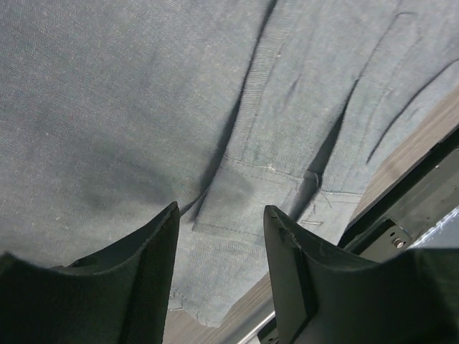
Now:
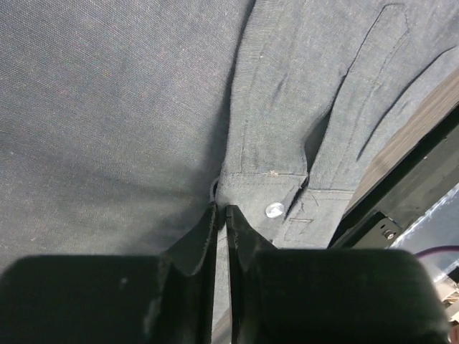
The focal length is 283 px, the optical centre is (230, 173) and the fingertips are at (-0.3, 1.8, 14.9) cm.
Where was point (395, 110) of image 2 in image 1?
[405, 116]
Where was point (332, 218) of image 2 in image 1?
[340, 221]
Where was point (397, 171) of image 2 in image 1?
[409, 178]
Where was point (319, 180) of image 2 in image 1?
[331, 182]
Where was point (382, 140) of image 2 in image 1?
[391, 145]
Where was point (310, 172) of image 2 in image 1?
[323, 174]
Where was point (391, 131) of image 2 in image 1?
[400, 136]
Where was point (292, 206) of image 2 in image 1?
[304, 208]
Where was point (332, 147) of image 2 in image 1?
[344, 149]
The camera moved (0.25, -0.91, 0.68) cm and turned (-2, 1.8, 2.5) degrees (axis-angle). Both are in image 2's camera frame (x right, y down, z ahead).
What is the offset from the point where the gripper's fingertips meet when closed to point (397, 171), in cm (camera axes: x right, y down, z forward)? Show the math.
In image 1: (409, 178)
Lens distortion: small
Without the rotation = (409, 178) rotated by (2, -1.8, -2.5) degrees = (397, 161)
Disparity in y = 161 − 171 = -10 px
Pixels from centre = 161 − 173 = -12 px
Depth = (focal length × move down − pixels from centre × move ahead) / disparity = (283 × (-0.91) − (-12) × 0.68) / (-10) = (-257.53 − (-8.16)) / (-10) = -249.37 / (-10) = 24.9 cm
Right of the camera ≈ 14.9 cm
Down from the camera ≈ -0.2 cm
Offset = (right, down, depth) − fingertips = (14.9, -0.2, 24.9) − (-0.3, 1.8, 14.9) = (15.2, -2.0, 10.0) cm
Between the fingers? no
